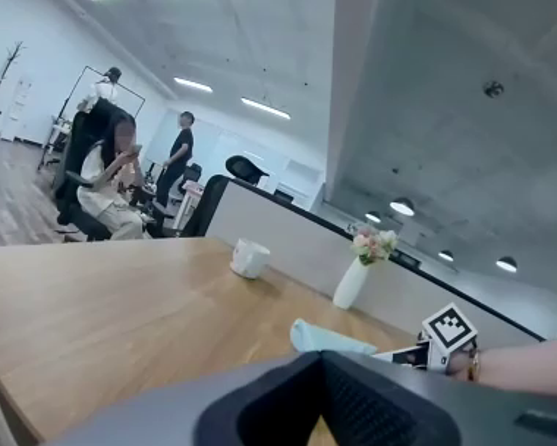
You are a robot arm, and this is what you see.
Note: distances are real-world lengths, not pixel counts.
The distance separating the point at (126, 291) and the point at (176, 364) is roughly one hundred fifty-four millimetres.
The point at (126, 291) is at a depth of three hundred six millimetres.
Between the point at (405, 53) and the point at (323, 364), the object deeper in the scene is the point at (405, 53).
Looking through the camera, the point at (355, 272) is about seven hundred twenty millimetres away.
